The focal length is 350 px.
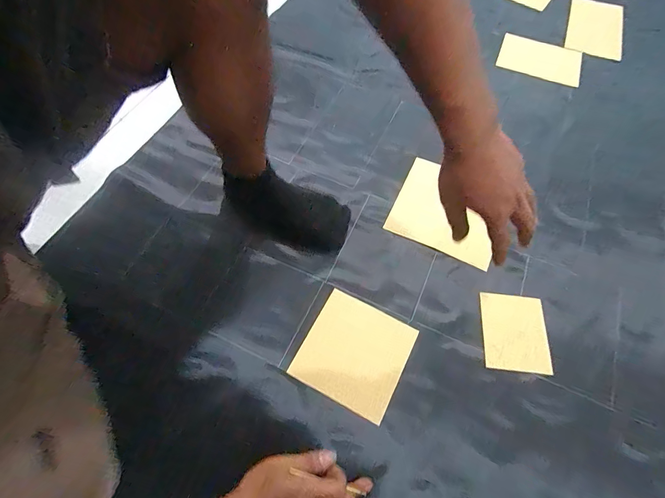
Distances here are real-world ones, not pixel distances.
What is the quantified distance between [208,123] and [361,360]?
1.253ft

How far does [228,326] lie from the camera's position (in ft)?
1.80

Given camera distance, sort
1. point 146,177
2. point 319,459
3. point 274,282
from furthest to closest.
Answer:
point 146,177
point 274,282
point 319,459

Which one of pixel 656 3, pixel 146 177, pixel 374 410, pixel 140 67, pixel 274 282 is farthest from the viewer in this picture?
pixel 656 3

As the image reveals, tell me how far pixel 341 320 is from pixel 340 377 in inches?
3.45

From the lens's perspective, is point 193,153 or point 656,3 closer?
point 193,153

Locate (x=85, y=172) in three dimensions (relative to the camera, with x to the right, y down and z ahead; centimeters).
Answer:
(-51.7, -16.0, 72.5)

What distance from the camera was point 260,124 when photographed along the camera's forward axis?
40.0 centimetres

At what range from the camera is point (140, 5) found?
27.4cm

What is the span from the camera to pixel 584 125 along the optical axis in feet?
2.54

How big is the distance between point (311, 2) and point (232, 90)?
756 millimetres

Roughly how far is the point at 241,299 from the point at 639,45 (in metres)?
1.27

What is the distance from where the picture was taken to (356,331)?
1.769ft

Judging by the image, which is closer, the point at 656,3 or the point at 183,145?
the point at 183,145

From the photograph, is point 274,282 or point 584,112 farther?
point 584,112

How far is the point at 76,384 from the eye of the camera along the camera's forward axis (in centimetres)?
28.5

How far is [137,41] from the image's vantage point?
297mm

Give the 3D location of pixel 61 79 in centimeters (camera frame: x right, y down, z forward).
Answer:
(-22.2, -13.9, 28.5)

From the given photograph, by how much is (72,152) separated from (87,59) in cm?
9.2

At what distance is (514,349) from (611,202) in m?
0.47

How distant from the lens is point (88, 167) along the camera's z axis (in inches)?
28.58

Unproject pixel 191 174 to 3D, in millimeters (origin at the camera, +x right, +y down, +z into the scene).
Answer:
(-272, -144, 667)

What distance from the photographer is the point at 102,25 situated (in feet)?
0.90
